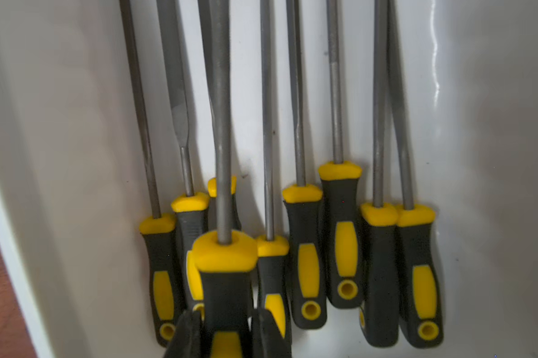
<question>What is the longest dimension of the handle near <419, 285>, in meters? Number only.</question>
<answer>0.058</answer>
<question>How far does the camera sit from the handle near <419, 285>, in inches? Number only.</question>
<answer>5.1</answer>
